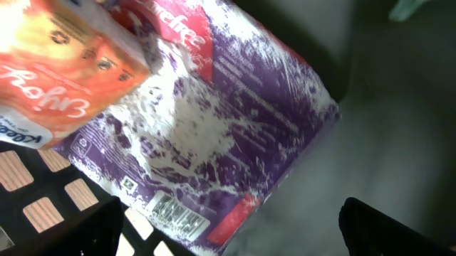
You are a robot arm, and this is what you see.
The gripper is lined up with the glossy orange plastic snack packet located at (73, 66) once it moves six centimetres to the left and six centimetres up.
The glossy orange plastic snack packet located at (73, 66) appears at a camera distance of eight centimetres.
